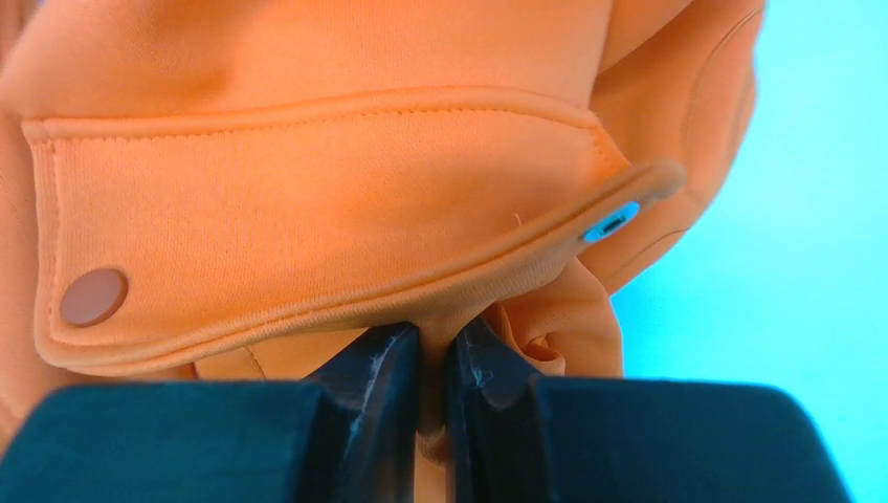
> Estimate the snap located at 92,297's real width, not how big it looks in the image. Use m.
0.017 meters
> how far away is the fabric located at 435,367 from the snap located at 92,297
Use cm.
8.9 centimeters
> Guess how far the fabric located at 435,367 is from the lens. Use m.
0.111 meters
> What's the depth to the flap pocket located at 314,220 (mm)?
112 millimeters
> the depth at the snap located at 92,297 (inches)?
4.5 inches
